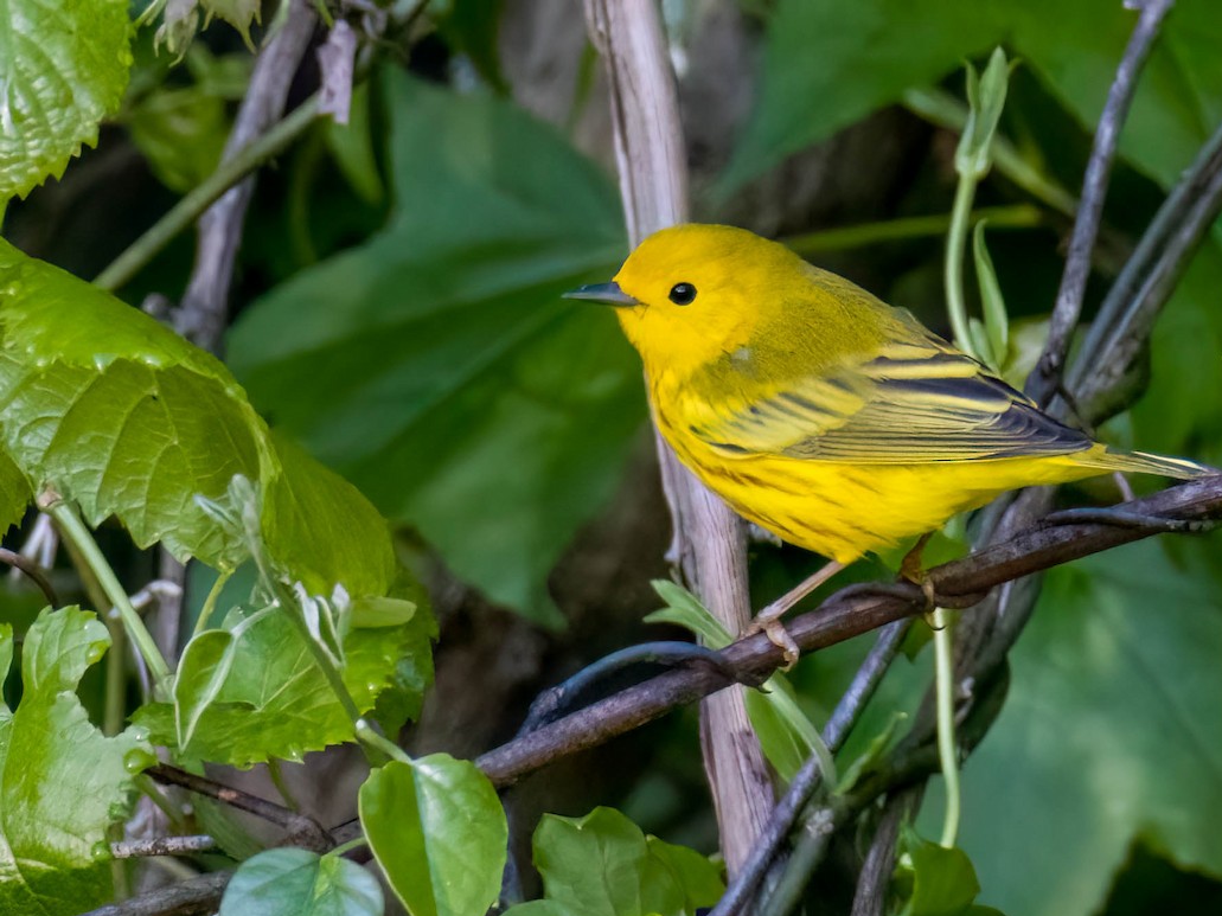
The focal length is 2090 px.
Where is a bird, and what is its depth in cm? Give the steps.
Position in the image: (826, 399)
Edges: (570, 292), (1202, 474)
Size in the image = √((1202 − 570)² + (474 − 292)²) = 658 px
Physical size ≈ 11.9 cm
Distance = focal length × physical size ÷ size in the image = 2090 × 11.9 ÷ 658 = 37.8 cm
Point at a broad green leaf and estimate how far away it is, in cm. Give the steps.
Position in the image: (464, 346)
Edges: (450, 94), (485, 593)
Size in the image = √((485 − 450)² + (593 − 94)²) = 500 px
Physical size ≈ 10.5 cm
Distance = focal length × physical size ÷ size in the image = 2090 × 10.5 ÷ 500 = 43.9 cm
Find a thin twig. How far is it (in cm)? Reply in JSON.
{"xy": [811, 776], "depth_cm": 30.8}
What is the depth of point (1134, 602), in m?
0.44
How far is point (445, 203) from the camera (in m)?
0.46
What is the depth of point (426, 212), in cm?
45.9
